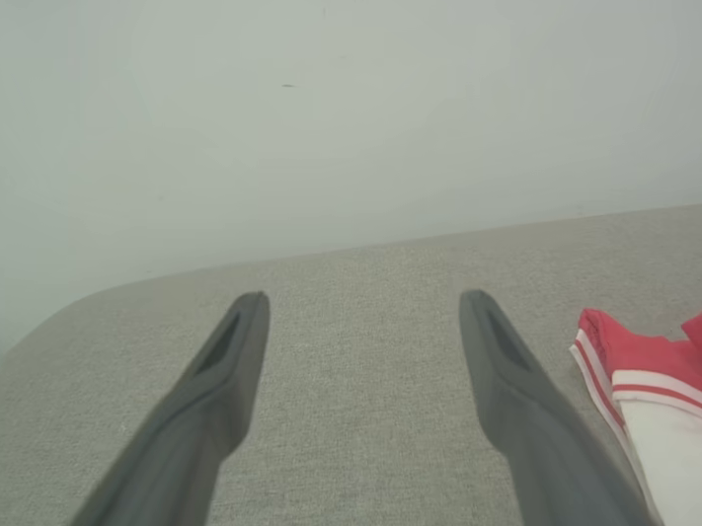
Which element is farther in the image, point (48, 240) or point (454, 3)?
point (48, 240)

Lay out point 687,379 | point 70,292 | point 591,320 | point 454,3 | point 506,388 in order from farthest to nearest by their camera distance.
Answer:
point 70,292 > point 454,3 > point 591,320 > point 687,379 > point 506,388

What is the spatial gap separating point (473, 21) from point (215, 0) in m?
0.308

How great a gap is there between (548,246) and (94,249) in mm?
647

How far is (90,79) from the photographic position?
0.635 metres

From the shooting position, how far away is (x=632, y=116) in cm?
61.1

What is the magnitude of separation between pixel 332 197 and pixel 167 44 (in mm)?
278

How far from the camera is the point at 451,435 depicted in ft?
0.861

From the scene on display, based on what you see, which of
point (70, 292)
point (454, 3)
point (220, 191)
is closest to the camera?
point (454, 3)

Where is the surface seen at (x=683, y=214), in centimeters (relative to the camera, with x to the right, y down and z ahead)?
(32.9, -4.8, 45.4)

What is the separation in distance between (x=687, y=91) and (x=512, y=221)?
275mm

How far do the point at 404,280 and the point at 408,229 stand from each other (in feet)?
0.915

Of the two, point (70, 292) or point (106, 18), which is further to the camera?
point (70, 292)

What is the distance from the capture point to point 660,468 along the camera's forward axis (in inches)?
7.88

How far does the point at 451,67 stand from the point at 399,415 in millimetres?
470

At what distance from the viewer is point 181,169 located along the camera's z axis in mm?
682

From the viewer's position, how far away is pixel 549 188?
65.9 cm

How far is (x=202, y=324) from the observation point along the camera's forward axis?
1.398 feet

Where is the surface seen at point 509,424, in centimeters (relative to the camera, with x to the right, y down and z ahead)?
(2.6, 2.6, 7.6)

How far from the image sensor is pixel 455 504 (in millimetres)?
229

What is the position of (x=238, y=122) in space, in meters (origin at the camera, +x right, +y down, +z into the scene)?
(-0.146, -0.184, 0.648)

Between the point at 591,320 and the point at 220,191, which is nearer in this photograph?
the point at 591,320

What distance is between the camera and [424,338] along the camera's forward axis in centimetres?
34.2
